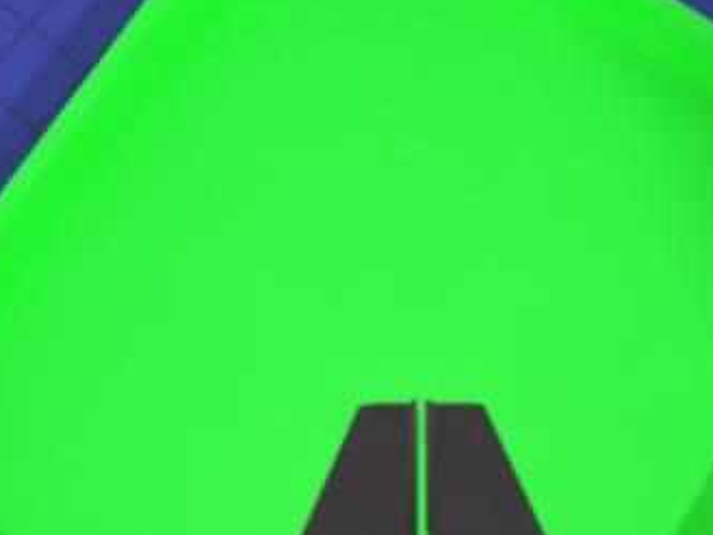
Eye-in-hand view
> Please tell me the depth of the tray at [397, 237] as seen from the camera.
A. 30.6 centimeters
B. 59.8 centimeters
A.
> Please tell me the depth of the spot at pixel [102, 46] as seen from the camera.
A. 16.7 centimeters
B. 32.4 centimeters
B.
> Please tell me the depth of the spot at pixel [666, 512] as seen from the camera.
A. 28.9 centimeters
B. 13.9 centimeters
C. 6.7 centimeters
A.
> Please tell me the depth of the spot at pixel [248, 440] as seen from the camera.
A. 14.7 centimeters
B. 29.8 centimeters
B.
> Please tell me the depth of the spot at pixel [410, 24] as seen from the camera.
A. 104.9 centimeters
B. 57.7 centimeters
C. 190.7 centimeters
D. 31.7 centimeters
D.
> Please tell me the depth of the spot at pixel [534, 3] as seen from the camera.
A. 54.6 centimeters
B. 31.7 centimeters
B.
